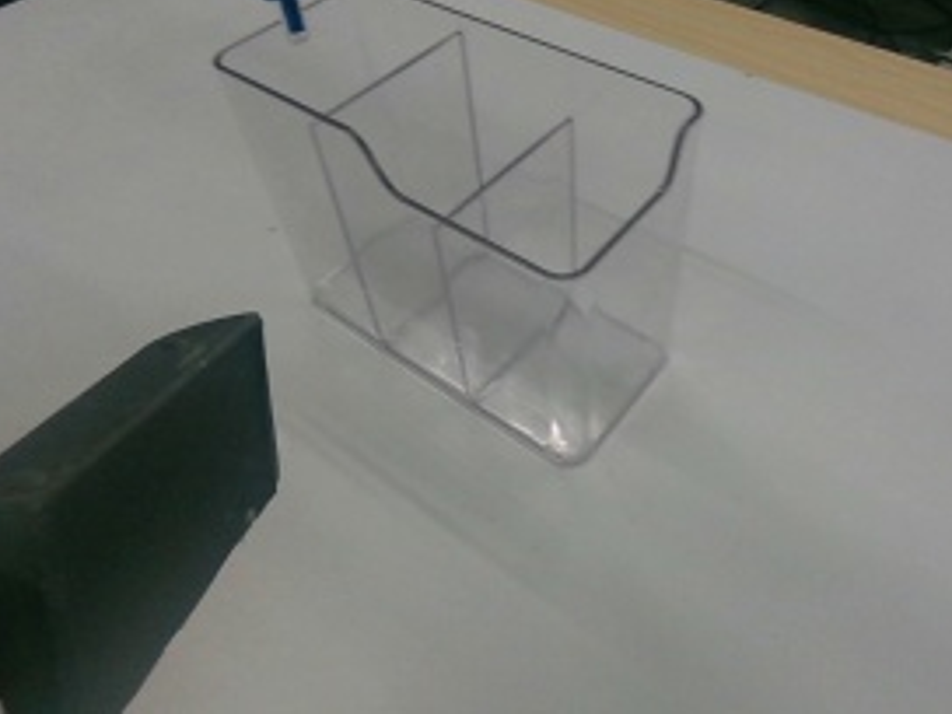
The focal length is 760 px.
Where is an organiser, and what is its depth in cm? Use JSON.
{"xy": [474, 159], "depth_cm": 25.6}
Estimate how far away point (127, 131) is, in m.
0.365
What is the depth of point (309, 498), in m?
0.232
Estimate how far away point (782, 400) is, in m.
0.250
